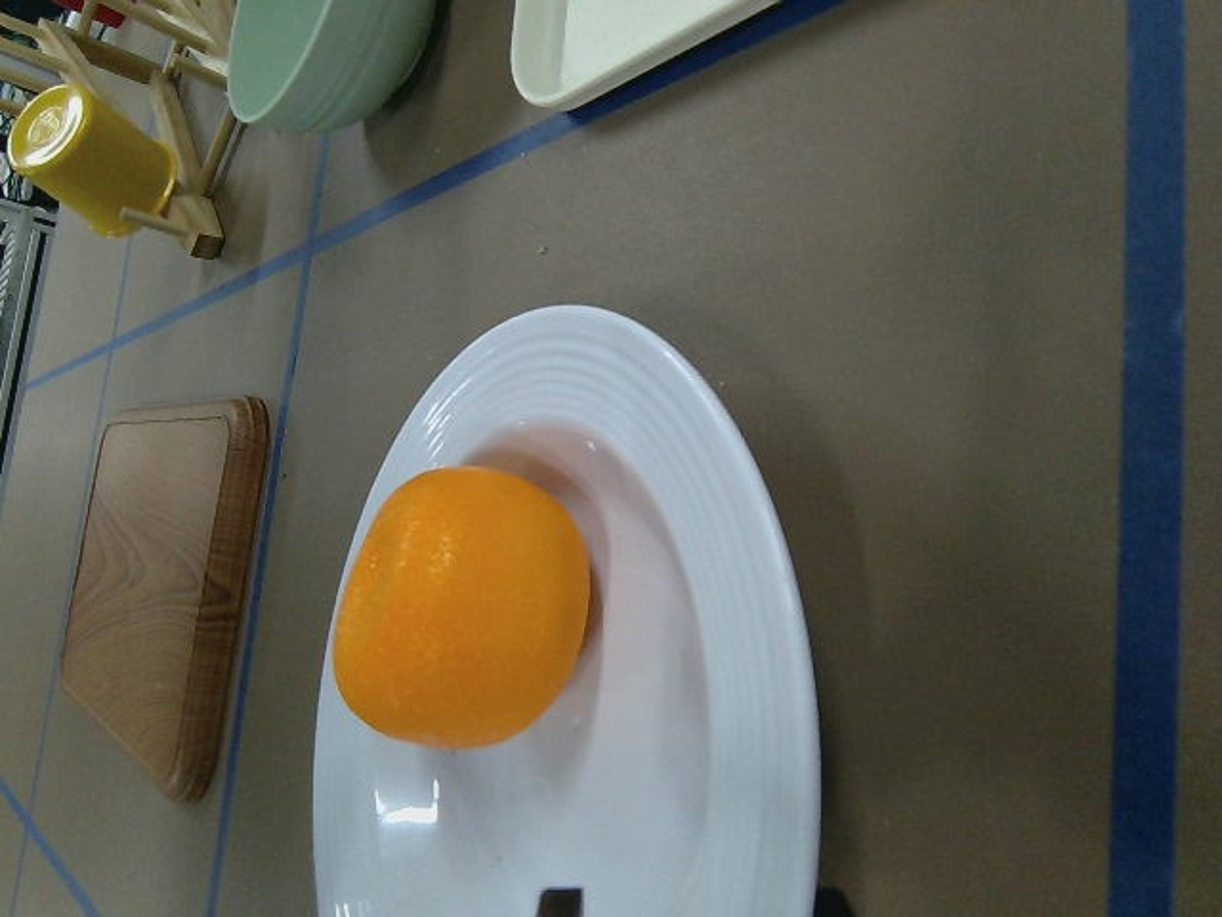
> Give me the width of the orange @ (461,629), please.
6.5 centimetres
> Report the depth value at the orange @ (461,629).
21.6 centimetres
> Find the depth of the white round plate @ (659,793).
21.5 centimetres
